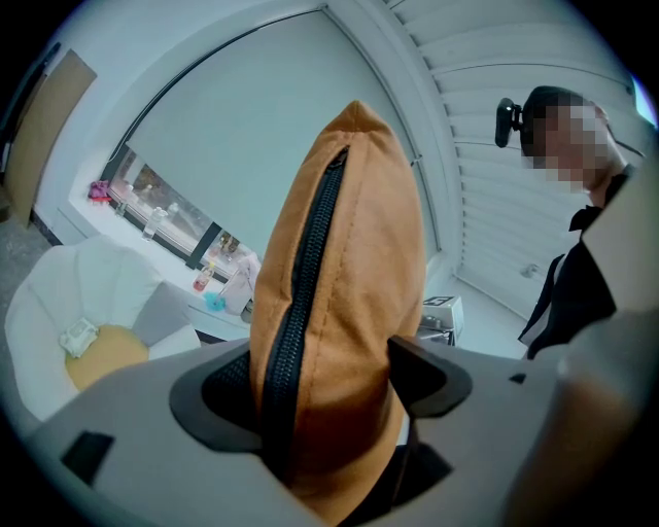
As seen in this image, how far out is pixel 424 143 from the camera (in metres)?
1.236

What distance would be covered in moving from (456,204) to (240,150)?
239.5 cm

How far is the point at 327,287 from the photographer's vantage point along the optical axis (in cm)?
7.6

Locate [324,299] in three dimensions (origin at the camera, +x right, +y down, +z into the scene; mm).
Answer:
(-2, 18, 76)

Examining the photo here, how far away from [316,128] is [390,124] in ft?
2.502

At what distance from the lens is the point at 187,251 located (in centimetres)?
89.6

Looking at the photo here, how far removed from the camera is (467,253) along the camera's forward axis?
7.709 feet

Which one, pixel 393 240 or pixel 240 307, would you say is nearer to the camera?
pixel 393 240

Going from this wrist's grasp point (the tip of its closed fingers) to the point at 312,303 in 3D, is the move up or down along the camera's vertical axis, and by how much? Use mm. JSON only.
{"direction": "up", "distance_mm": 33}

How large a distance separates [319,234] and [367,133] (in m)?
0.092

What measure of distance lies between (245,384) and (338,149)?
156 mm

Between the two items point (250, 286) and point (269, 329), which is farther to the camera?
point (250, 286)

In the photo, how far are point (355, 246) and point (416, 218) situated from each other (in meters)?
0.057

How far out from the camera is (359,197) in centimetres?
8.6

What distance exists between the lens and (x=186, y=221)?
3.073ft

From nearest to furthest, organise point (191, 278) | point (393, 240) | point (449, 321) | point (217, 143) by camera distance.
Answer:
point (393, 240) → point (449, 321) → point (217, 143) → point (191, 278)

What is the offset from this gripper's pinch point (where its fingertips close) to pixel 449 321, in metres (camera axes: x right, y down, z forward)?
(0.167, 0.034, 0.077)

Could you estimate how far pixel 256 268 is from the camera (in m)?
1.024

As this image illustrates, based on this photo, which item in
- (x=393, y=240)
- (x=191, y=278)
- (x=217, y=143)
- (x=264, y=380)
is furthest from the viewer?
(x=191, y=278)

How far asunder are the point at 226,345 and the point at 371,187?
126 mm

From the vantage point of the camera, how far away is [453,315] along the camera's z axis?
7.29 inches

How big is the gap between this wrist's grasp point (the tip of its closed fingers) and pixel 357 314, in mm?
43

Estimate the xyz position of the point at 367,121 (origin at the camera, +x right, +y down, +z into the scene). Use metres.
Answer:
(0.029, -0.109, 0.095)

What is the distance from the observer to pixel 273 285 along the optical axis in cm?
7.9

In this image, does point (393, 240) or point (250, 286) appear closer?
point (393, 240)

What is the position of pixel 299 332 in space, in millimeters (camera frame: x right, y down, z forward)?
(-15, 35, 73)

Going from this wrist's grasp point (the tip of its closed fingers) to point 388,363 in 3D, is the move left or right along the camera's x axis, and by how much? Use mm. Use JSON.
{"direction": "right", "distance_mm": 28}
